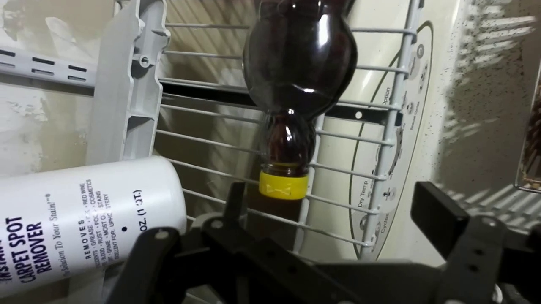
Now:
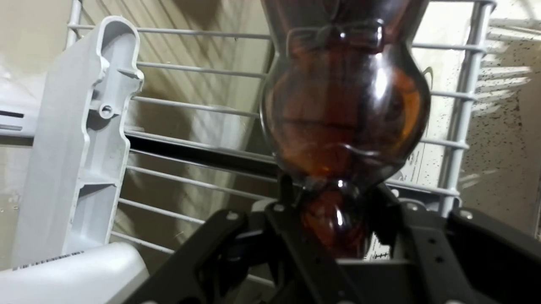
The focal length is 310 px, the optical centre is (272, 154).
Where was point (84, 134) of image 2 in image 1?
[130, 78]
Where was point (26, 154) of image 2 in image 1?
[89, 102]
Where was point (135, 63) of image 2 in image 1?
[164, 24]
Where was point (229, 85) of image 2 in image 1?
hidden
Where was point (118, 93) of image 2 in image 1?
[153, 48]
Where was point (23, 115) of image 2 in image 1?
[85, 70]
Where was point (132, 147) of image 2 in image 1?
[164, 92]
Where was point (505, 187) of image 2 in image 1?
[505, 135]
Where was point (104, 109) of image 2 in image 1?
[142, 60]
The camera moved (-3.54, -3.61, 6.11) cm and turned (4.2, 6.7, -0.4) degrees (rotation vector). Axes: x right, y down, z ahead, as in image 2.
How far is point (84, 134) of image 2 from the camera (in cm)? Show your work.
In image 1: (130, 78)
Lens distortion: small
With the camera's turn undone = (130, 78) rotated by (-4.2, -6.7, 0.4) degrees = (87, 97)
Parallax in y = 97 - 134 = -37 px
Pixels from centre = 97 - 154 = -57 px
Depth = (focal length * move down - pixels from centre * move ahead) / parallax = (310 * (-3.61) - (-57) * 6.11) / (-37) = (-1119.1 - (-348.27)) / (-37) = -770.83 / (-37) = 20.8 cm
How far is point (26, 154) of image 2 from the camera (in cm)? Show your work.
In image 1: (89, 102)
Lens distortion: small
With the camera's turn undone = (89, 102) rotated by (-4.2, -6.7, 0.4) degrees = (39, 120)
Parallax in y = 120 - 154 = -34 px
Pixels from centre = 120 - 154 = -34 px
Depth = (focal length * move down - pixels from centre * move ahead) / parallax = (310 * (-3.61) - (-34) * 6.11) / (-34) = (-1119.1 - (-207.74)) / (-34) = -911.36 / (-34) = 26.8 cm
